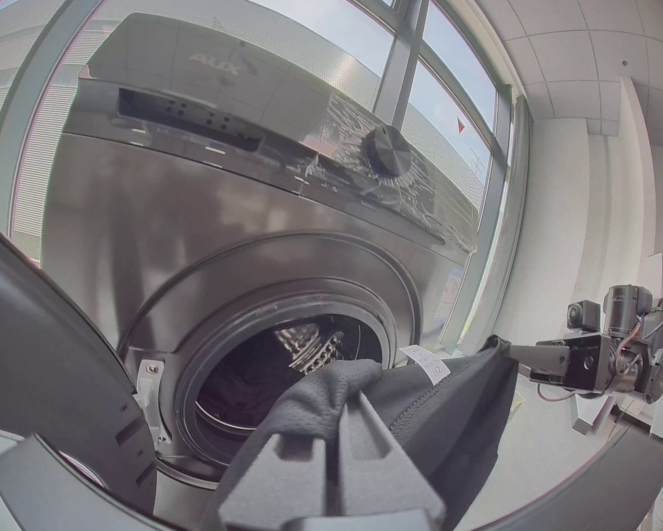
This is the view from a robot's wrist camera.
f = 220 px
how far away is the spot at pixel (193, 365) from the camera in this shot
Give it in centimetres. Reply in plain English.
From the viewpoint of this photo, the spot at pixel (193, 365) is 17.6 cm away.
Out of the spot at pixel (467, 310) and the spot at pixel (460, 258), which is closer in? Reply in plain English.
Of the spot at pixel (467, 310) and the spot at pixel (460, 258), nearest the camera position is the spot at pixel (460, 258).
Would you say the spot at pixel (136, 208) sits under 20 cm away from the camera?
Yes
